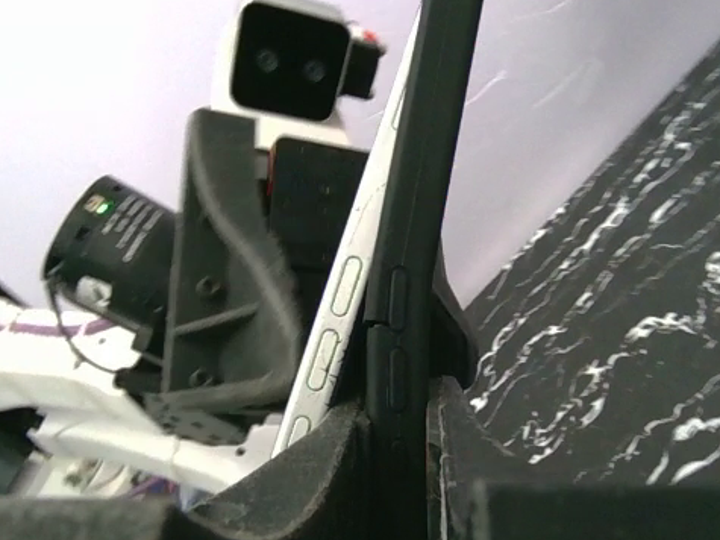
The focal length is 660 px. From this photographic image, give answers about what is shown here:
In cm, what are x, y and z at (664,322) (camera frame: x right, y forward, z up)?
(22.7, 46.6, -3.9)

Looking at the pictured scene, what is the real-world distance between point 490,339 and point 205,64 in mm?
386

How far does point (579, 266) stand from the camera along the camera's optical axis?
60.1 cm

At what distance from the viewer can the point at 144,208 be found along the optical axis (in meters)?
0.302

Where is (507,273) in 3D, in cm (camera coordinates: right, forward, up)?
(16.3, 71.4, -0.4)

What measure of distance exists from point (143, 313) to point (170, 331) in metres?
0.088

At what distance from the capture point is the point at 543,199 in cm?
72.2

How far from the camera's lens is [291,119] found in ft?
0.886

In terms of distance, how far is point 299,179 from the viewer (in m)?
0.243

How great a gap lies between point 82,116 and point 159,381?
412mm

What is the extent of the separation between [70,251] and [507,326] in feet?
1.484

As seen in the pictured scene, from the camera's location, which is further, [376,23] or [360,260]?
[376,23]

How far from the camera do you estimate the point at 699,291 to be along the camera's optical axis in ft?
1.484

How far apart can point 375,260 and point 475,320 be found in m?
0.605

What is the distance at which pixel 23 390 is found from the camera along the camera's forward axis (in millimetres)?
448

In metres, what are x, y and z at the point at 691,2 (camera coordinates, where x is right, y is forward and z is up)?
(0.341, 0.653, 0.275)

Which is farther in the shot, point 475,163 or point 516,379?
point 475,163

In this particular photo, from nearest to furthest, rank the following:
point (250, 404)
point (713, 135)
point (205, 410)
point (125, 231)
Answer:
point (250, 404)
point (205, 410)
point (125, 231)
point (713, 135)

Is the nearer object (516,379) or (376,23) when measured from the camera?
(516,379)

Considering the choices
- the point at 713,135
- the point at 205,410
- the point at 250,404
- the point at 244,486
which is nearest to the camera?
the point at 244,486

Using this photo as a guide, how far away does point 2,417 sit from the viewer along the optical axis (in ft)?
1.624

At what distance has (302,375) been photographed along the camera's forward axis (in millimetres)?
126

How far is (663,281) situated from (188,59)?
0.480m
